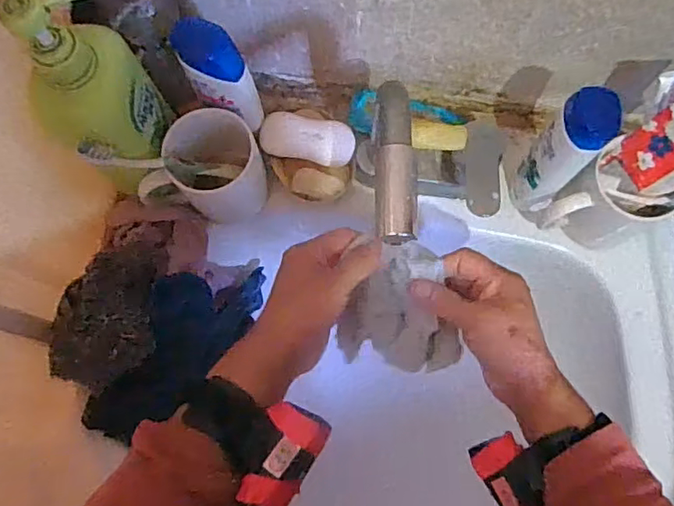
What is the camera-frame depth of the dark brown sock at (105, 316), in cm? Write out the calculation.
Opposite edges: (112, 247), (97, 390)
Physical size across the line of sight ~ 12.9 cm
Size in pixels = sqrt((112 - 97)**2 + (390 - 247)**2) = 144 px
Focal length ~ 560 px
Distance from the camera = focal length * physical size / size in pixels = 560 * 12.9 / 144 = 50.2 cm
